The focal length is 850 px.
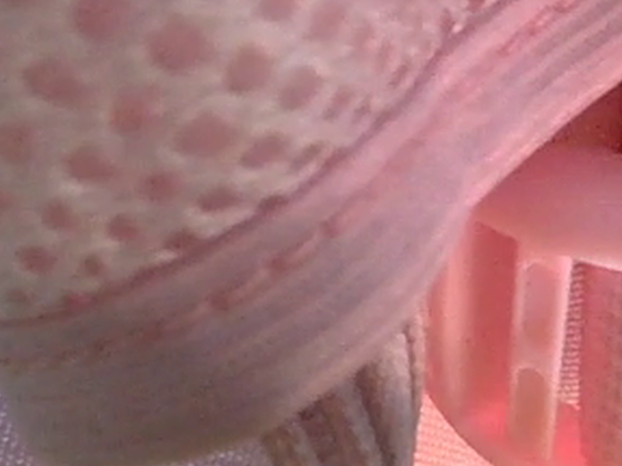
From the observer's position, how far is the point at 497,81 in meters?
0.062

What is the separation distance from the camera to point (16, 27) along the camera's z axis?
4.7 centimetres

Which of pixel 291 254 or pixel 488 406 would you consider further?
pixel 488 406

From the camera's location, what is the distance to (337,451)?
0.207 feet

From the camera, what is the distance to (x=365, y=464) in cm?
6.4

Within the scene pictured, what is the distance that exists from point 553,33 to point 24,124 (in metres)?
0.039

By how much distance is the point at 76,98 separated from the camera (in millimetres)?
50

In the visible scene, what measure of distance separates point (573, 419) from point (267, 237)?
4.4cm

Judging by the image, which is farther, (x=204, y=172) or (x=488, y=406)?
(x=488, y=406)

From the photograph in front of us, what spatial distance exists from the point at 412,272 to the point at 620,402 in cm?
3.1

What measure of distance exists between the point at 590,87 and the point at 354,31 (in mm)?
23

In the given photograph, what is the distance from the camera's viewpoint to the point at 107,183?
2.09 inches

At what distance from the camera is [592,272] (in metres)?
0.075

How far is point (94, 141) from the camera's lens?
5.1cm

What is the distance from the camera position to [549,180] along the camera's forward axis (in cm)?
7.4

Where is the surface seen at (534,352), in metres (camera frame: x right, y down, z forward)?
(0.022, 0.011, 0.081)

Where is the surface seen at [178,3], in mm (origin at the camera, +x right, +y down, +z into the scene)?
(-7, -13, 48)

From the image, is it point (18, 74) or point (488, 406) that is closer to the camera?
point (18, 74)

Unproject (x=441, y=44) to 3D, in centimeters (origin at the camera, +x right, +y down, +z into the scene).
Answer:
(0.9, -1.4, 6.0)

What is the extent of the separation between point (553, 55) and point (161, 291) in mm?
34
